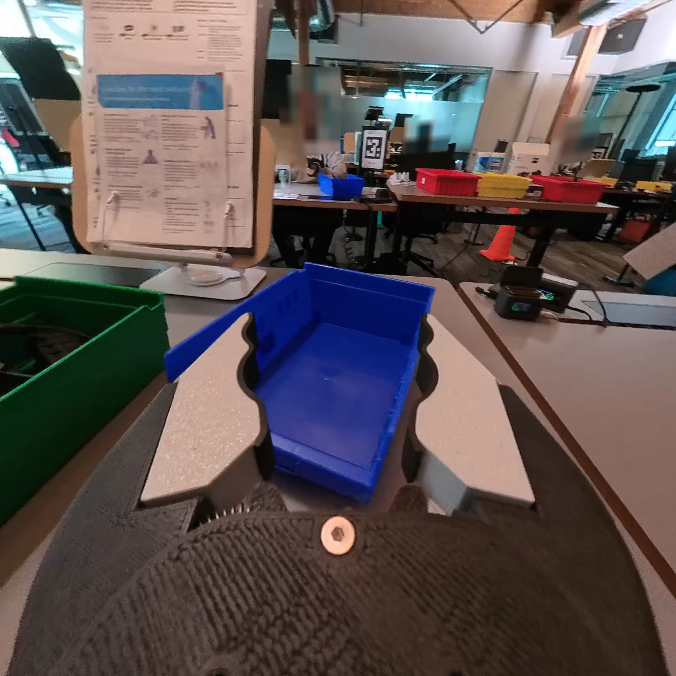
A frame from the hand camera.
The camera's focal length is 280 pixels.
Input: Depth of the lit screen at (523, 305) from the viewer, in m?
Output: around 0.554 m
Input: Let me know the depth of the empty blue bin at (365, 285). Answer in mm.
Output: around 453 mm
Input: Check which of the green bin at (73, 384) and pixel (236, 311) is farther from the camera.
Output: pixel (236, 311)
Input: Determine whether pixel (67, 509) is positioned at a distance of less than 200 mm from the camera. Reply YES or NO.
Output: NO
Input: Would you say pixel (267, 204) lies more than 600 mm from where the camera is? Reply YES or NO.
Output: NO
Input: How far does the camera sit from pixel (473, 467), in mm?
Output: around 65 mm
